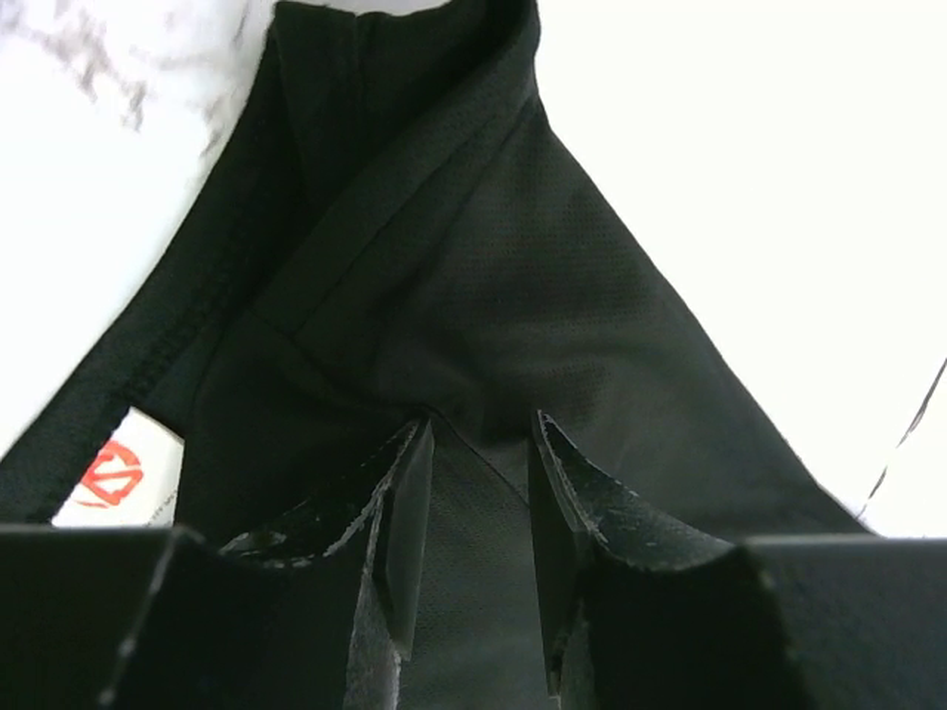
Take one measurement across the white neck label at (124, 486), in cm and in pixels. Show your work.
Actual size ≈ 2.1 cm
Edge pixels: (92, 464), (172, 519)
Size in the image = √((172 - 92)² + (519 - 464)²) = 97 px
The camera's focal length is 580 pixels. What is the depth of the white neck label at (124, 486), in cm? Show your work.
Depth = focal length × actual size / size in the image = 580 × 2.1 / 97 = 12.6 cm
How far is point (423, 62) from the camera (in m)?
0.125
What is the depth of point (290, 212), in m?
0.124
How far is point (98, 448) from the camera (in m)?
0.120
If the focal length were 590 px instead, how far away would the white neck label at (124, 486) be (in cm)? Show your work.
Depth = focal length × actual size / size in the image = 590 × 2.1 / 97 = 12.8 cm
